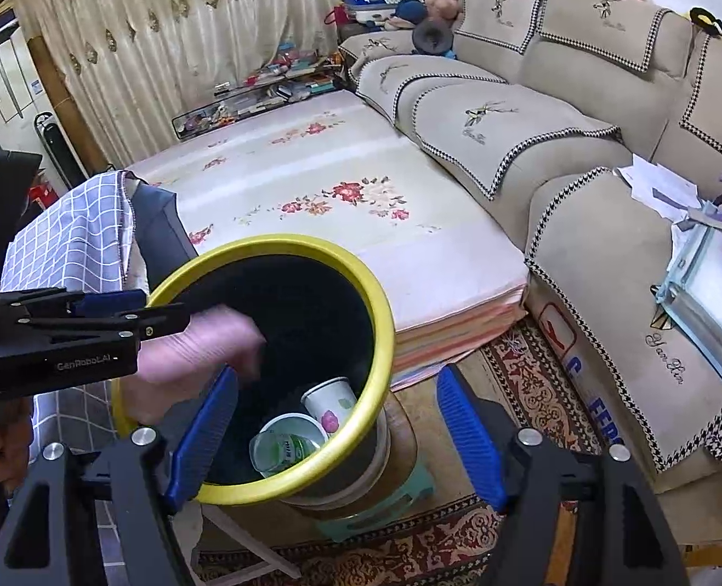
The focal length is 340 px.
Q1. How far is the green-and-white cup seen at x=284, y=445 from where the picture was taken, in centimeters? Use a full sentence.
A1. The distance from the camera to the green-and-white cup seen at x=284, y=445 is 34.9 cm.

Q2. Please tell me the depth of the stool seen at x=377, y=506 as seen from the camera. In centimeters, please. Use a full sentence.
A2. The distance between the lens and the stool seen at x=377, y=506 is 43.8 cm.

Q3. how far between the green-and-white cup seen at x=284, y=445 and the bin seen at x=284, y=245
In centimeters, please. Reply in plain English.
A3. Straight-line distance, the green-and-white cup seen at x=284, y=445 to the bin seen at x=284, y=245: 22.5 cm.

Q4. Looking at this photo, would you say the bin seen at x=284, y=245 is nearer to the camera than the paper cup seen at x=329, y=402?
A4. yes

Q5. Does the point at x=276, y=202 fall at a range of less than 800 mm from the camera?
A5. no

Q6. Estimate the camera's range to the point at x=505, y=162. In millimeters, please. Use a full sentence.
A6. From where the picture was taken, the point at x=505, y=162 is about 762 mm away.

